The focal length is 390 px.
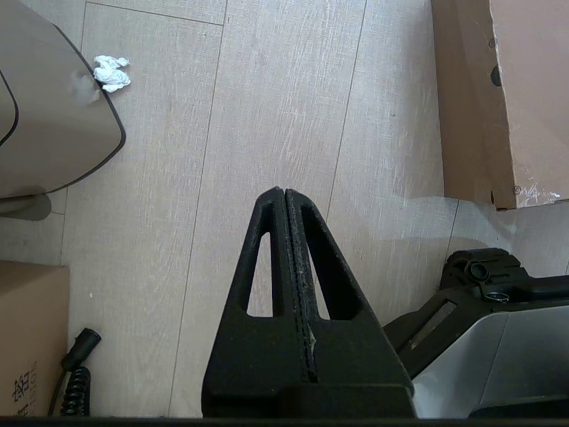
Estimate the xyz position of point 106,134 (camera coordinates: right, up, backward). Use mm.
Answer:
(-240, 105, -498)

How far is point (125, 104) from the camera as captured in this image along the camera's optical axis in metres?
0.578

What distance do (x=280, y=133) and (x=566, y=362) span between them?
44.7 centimetres

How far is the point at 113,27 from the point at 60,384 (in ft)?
1.852

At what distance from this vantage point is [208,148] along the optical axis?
601 mm

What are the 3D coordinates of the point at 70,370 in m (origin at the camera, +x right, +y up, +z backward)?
(-0.343, -0.252, -0.582)

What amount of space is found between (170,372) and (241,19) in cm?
58.4

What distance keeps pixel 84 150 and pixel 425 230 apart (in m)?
0.526

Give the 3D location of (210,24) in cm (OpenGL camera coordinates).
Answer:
(-11.4, 28.7, -57.9)

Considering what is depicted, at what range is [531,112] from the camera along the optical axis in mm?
483

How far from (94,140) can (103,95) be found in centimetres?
12.4

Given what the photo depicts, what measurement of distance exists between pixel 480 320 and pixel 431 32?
0.445m

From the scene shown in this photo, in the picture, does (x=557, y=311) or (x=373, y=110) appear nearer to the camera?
(x=557, y=311)

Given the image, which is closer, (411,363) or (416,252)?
(411,363)

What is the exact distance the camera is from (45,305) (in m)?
0.526

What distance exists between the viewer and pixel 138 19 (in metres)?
0.565

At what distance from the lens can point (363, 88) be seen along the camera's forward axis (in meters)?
0.615

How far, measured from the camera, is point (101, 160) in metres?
0.544

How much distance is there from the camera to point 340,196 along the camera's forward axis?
0.632 m

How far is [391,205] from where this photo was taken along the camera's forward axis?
641 mm
